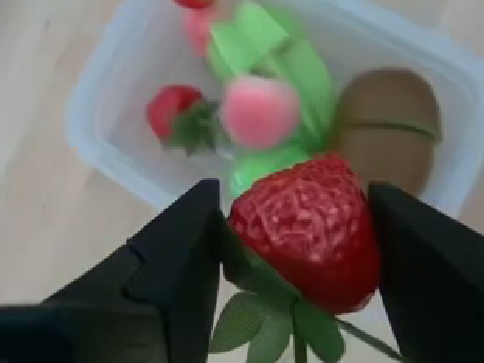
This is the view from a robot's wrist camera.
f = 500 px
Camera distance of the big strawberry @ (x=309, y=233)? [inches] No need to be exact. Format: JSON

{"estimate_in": 4}

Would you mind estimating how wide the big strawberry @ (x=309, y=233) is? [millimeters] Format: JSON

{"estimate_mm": 28}

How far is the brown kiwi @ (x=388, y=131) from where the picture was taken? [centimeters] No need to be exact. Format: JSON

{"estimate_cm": 21}

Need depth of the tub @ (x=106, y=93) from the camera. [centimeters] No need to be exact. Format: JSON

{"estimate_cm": 24}

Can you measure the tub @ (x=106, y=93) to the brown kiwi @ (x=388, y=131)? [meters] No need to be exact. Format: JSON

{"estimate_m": 0.13}

